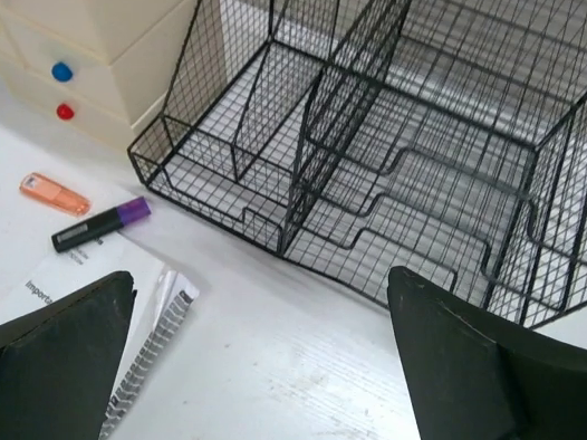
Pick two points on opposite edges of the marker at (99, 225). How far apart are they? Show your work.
Real size: about 10.2 cm
Opposite edges: (54, 245), (146, 205)
Size in pixels = sqrt((146 - 54)^2 + (245 - 205)^2) = 100 px
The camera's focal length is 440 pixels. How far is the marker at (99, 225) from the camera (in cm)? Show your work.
Depth = focal length * real size / size in pixels = 440 * 10.2 / 100 = 44.9 cm
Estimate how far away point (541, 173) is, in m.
0.538
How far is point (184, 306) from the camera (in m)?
0.401
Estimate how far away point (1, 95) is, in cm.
57.4
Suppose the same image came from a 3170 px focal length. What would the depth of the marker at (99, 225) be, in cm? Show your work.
Depth = focal length * real size / size in pixels = 3170 * 10.2 / 100 = 323.3 cm
